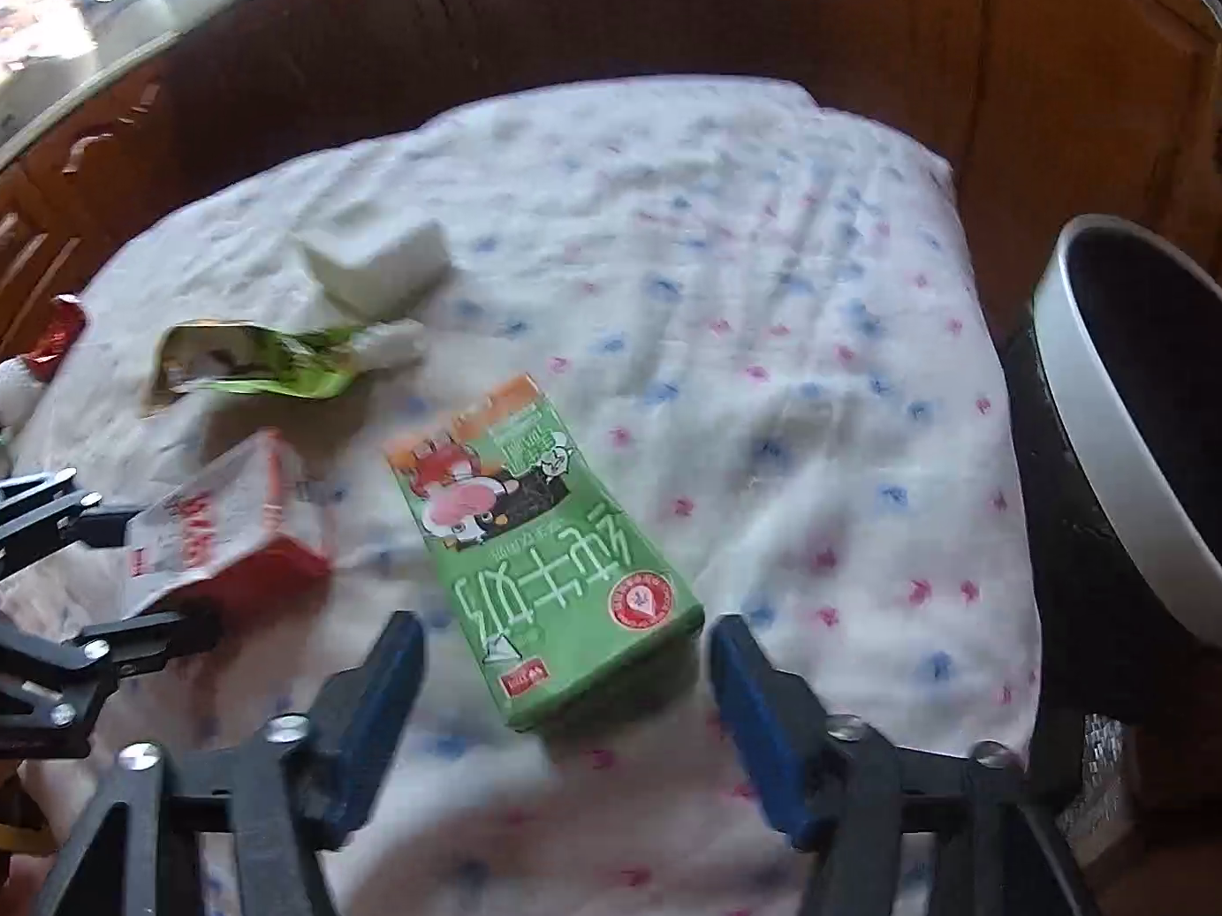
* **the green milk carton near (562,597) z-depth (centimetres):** 10.9
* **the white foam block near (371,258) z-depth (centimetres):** 20.7
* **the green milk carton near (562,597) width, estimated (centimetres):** 4.2
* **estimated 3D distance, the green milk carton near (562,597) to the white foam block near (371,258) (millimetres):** 173
